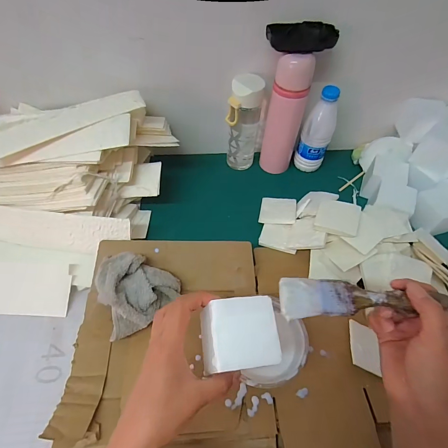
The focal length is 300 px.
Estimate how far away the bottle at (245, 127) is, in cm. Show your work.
Edge pixels: (248, 73), (237, 170)
Real size ≈ 19.6 cm
Size in the image = √((248 − 237)² + (170 − 73)²) = 98 px
Depth = focal length × real size ÷ size in the image = 300 × 19.6 ÷ 98 = 60.0 cm
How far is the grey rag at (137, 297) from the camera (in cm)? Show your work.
Edge pixels: (100, 303), (178, 278)
Real size ≈ 12.0 cm
Size in the image = √((178 − 100)² + (303 − 278)²) = 82 px
Depth = focal length × real size ÷ size in the image = 300 × 12.0 ÷ 82 = 43.9 cm
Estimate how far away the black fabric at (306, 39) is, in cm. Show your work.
Edge pixels: (266, 37), (339, 37)
Real size ≈ 11.6 cm
Size in the image = 339 − 266 = 73 px
Depth = focal length × real size ÷ size in the image = 300 × 11.6 ÷ 73 = 47.7 cm
